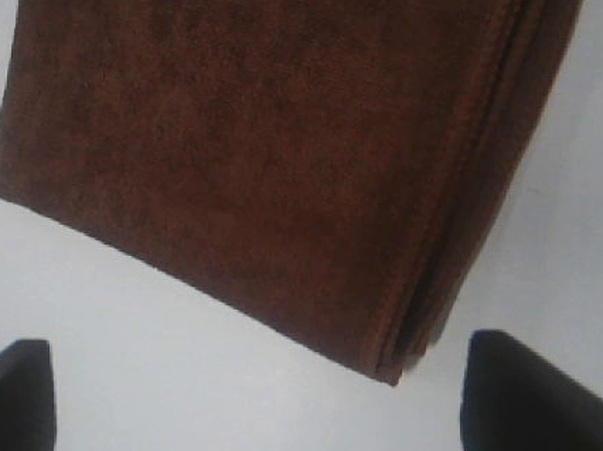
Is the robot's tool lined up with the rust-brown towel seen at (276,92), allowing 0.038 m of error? Yes
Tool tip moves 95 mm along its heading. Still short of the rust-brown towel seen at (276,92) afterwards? Yes
